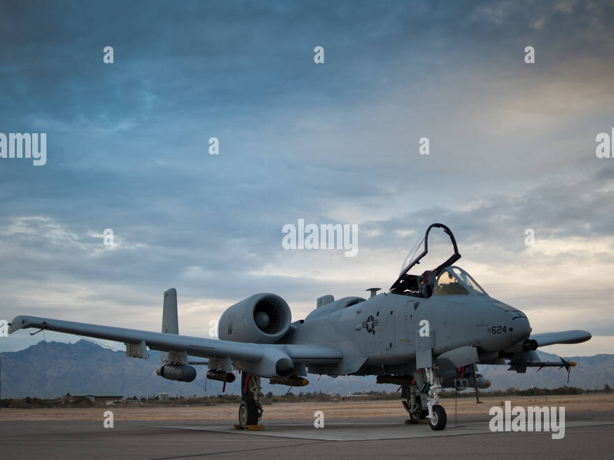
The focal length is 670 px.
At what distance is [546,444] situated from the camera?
1167 centimetres

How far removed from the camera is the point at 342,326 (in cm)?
2204

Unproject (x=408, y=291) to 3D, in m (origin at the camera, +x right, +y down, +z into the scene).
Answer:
(3.09, 1.88, 20.07)

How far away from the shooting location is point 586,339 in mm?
24759

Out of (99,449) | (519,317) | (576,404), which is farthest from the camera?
(576,404)

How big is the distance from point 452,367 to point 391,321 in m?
2.75

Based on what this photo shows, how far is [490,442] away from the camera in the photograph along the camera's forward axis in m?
12.8

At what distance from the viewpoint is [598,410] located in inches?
1107

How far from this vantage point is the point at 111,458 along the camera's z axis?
11.2 metres

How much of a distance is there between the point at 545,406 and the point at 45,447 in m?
27.5

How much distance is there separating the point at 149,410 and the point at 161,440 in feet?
123

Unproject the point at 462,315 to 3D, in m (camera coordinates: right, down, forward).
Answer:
(4.15, 2.28, 17.56)

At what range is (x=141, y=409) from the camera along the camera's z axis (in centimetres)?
5647

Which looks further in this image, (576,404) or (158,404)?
(158,404)

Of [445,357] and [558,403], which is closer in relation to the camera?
[445,357]

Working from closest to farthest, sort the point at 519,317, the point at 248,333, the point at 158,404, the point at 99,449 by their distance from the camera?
the point at 99,449
the point at 519,317
the point at 248,333
the point at 158,404

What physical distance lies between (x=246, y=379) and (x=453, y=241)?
8008mm

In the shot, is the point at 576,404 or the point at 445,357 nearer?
the point at 445,357

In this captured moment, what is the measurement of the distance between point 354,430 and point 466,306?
478 centimetres

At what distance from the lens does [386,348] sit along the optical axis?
65.5 feet

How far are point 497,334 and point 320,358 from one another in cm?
637

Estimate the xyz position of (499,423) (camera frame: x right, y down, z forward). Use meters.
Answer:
(5.52, 5.57, 18.71)

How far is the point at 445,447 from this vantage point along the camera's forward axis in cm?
1194
